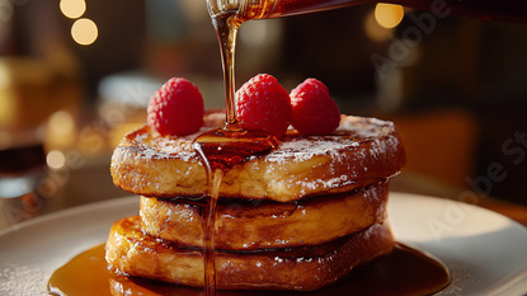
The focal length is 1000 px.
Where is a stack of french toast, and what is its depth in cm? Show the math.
Position in the image: (259, 208)
Edge pixels: (114, 224), (386, 196)
Apparent span = sqrt((386 - 114)^2 + (224 - 196)^2) = 273 px
Actual span: about 10.0 cm
Distance = focal length * actual span / apparent span = 1000 * 10.0 / 273 = 36.6 cm
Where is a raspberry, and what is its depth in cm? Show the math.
Position in the image: (264, 106)
Edge pixels: (248, 81), (283, 135)
Apparent span = sqrt((283 - 248)^2 + (135 - 81)^2) = 64 px
Actual span: about 2.4 cm
Distance = focal length * actual span / apparent span = 1000 * 2.4 / 64 = 37.5 cm
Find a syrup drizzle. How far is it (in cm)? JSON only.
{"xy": [225, 148], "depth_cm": 35.4}
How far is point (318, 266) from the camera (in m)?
0.36
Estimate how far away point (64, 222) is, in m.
0.45
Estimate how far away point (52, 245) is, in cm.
42.2
